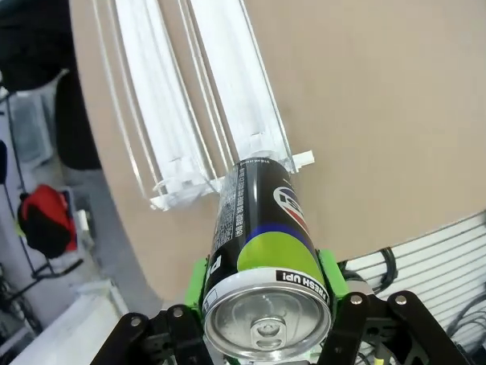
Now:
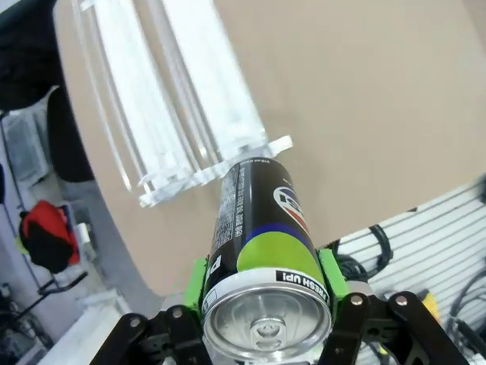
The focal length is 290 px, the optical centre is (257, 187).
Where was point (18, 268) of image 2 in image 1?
[13, 249]
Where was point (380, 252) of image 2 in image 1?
[385, 271]
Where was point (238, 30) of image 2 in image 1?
[268, 36]
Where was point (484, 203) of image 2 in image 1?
out of view
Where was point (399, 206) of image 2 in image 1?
[409, 231]
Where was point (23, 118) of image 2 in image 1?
[31, 99]
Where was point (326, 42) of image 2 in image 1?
[358, 57]
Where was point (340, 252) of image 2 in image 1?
[347, 268]
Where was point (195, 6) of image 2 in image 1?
[225, 6]
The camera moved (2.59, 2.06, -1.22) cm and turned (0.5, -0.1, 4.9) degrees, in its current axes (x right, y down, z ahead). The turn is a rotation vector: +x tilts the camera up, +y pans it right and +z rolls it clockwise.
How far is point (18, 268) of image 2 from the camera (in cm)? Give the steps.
In image 1: (13, 249)
Lens distortion: too large to triangulate
Estimated depth ≈ 149.2 cm
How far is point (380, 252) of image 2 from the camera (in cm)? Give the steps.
In image 1: (385, 271)
Lens distortion: too large to triangulate
Estimated depth ≈ 58.6 cm
